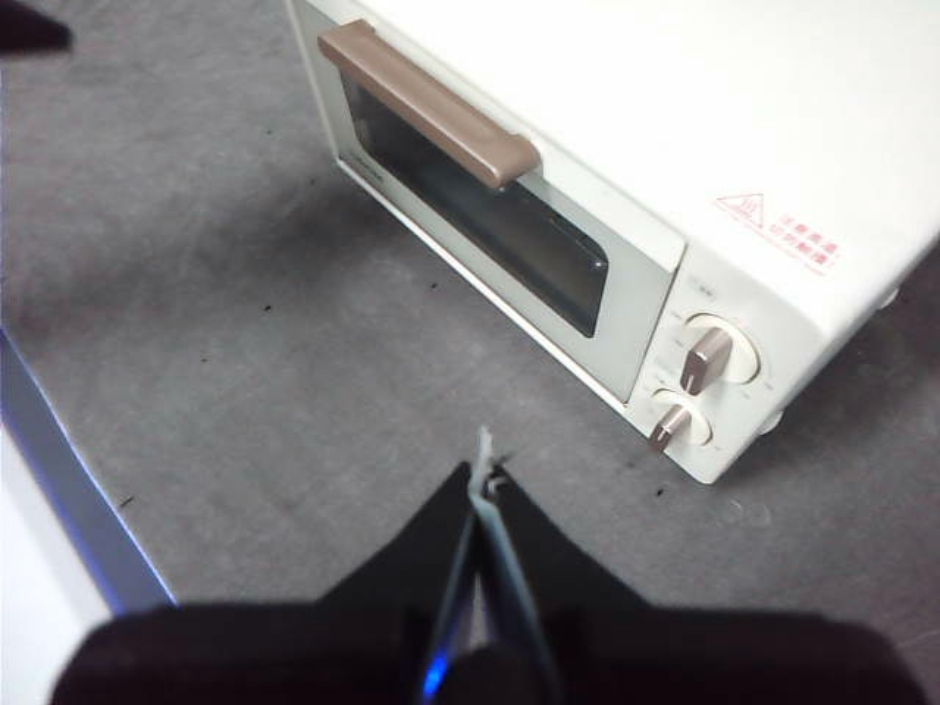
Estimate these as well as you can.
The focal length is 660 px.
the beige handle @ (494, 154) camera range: 0.29 meters
